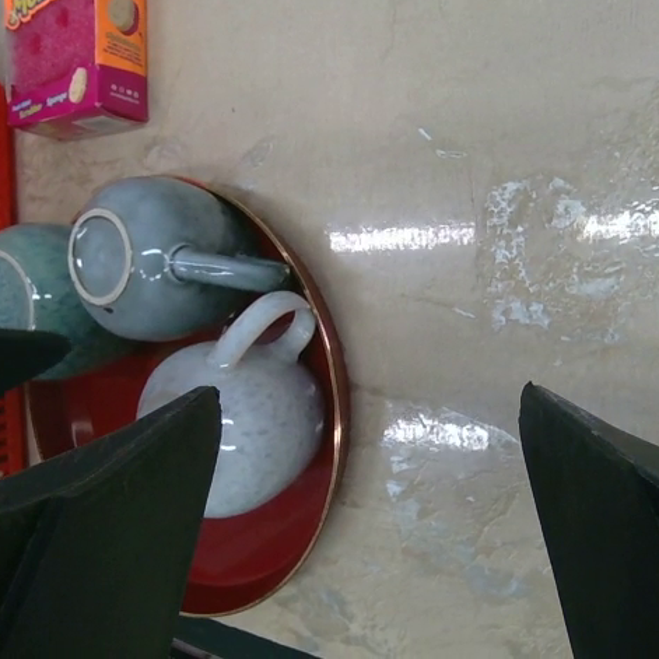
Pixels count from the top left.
> Hit the grey-blue mug at pixel <164, 266> from its right side, as seen in the image: would it move toward the picture's middle?
no
> Would the teal mug at pixel <16, 281> sit on the left once the photo is rotated through 180 degrees?
no
> If someone looks at this photo as it is, which side, left or right, should they search for the grey-blue mug at pixel <164, 266>?
left
> To push the teal mug at pixel <16, 281> off the nearer of the photo's left and right edges, which side of it do I poke, right or left?
right
